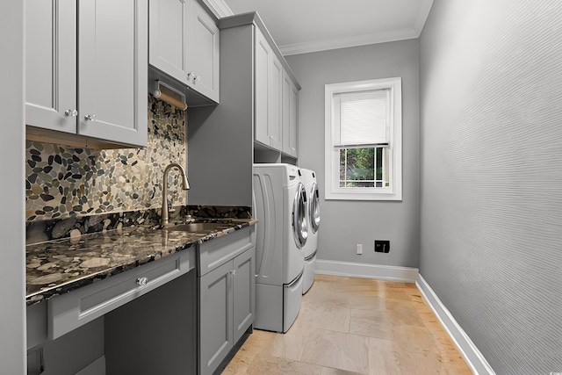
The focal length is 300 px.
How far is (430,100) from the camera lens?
289cm

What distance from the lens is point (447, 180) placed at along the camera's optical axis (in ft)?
7.76

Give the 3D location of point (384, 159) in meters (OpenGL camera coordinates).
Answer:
(1.27, 0.34, -3.66)

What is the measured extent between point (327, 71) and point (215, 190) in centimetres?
231

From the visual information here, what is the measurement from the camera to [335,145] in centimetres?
380

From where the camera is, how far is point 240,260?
1.99 metres

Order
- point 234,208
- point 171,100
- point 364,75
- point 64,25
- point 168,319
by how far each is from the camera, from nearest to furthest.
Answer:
point 64,25 → point 168,319 → point 171,100 → point 234,208 → point 364,75

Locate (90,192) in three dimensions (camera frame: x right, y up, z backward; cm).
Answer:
(-104, -3, -162)

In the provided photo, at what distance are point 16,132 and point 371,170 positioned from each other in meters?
3.54

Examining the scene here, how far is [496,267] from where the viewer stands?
1.54 m

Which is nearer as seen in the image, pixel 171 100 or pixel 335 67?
pixel 171 100

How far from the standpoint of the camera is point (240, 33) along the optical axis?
7.59ft

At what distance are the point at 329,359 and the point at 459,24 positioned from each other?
2446mm

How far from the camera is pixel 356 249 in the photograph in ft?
12.0

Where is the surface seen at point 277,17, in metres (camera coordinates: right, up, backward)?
(-0.04, 1.79, -3.14)

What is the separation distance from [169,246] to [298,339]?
52.1 inches

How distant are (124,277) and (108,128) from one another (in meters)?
0.66

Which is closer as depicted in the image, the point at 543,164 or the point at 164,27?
the point at 543,164

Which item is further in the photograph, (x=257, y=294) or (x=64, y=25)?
(x=257, y=294)

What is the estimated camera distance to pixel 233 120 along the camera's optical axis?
2340 millimetres

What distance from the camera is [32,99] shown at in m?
1.02

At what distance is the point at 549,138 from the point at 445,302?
65.9 inches

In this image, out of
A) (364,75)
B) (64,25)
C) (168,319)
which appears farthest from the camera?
(364,75)
